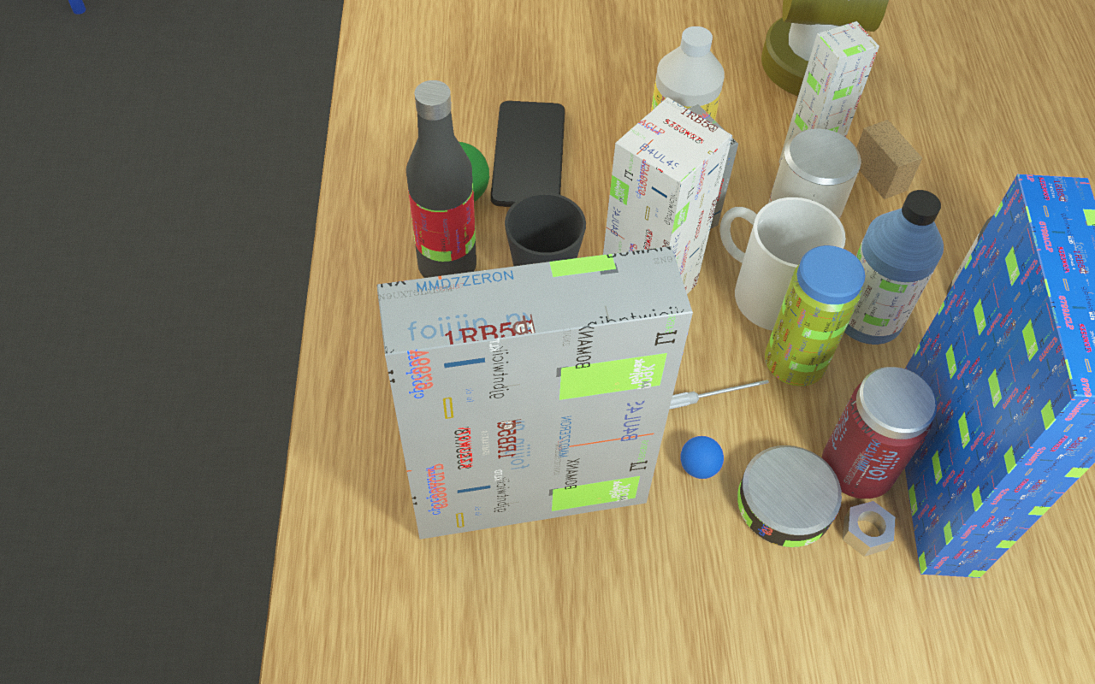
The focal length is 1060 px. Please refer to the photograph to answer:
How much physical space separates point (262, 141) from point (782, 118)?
1.340m

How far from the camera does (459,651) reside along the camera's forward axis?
2.824 feet

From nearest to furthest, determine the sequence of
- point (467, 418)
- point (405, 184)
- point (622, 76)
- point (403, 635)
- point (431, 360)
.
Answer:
point (431, 360)
point (467, 418)
point (403, 635)
point (405, 184)
point (622, 76)

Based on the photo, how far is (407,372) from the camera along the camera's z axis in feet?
2.263

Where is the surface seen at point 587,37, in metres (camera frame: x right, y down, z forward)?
(0.048, -0.366, 1.273)

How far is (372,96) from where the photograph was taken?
3.967 ft

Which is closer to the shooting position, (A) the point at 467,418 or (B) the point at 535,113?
(A) the point at 467,418

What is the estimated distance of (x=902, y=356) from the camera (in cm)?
103.0

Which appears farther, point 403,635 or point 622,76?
point 622,76

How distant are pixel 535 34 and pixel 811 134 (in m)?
0.396

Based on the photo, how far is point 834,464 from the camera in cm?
92.8

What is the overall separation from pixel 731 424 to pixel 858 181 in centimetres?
34.8

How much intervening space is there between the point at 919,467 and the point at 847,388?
0.371 feet

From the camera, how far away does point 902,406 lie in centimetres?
85.3

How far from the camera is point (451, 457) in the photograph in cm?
79.9

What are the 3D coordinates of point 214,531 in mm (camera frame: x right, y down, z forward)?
(-545, 310, 1736)

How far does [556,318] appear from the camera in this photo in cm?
68.7
